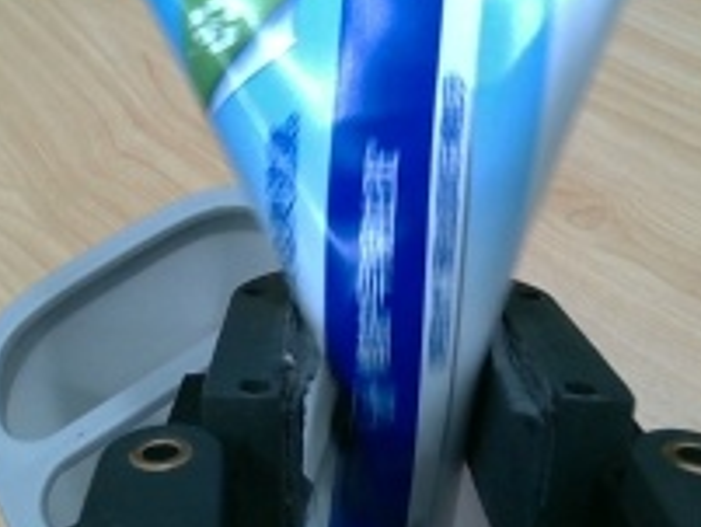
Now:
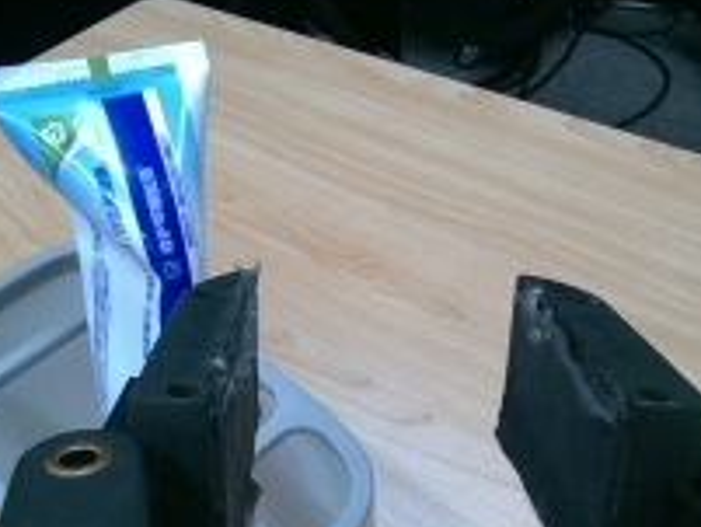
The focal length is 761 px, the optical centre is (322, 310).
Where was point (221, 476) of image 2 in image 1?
on the gripper
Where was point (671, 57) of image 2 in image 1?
out of view
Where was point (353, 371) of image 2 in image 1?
hidden
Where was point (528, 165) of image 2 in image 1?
out of view
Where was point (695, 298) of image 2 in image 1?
out of view
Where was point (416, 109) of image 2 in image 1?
out of view
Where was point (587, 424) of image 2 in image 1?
on the gripper
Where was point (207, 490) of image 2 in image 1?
on the gripper
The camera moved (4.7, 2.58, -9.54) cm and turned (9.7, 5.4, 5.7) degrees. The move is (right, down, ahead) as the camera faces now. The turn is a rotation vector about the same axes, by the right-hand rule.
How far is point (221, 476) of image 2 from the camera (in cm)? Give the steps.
Match in image 1: it moves with the camera, so can't triangulate
Depth: about 7.6 cm
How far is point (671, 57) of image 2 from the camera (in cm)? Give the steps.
Match in image 1: out of view, so can't triangulate
Depth: about 160.2 cm
